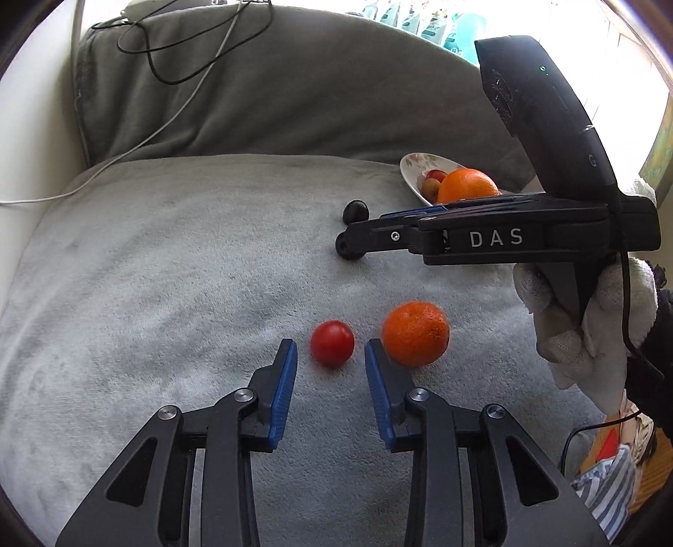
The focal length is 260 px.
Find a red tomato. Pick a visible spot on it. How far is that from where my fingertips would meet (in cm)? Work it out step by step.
Where the fingertips would meet: pixel (330, 346), depth ≈ 13.1 cm
Red tomato: pixel (332, 341), depth ≈ 13.2 cm
Ahead = object depth - fingertip depth = 13.2 - 13.1 = 0.1 cm
Right of the fingertips ≈ 0.1 cm
Down from the fingertips ≈ -0.2 cm
Total distance = sqrt(ahead^2 + right^2 + down^2) = sqrt(0.1^2 + 0.1^2 + (-0.2)^2) = 0.2 cm
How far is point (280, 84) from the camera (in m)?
0.235
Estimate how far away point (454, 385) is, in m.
0.141
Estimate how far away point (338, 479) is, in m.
0.098
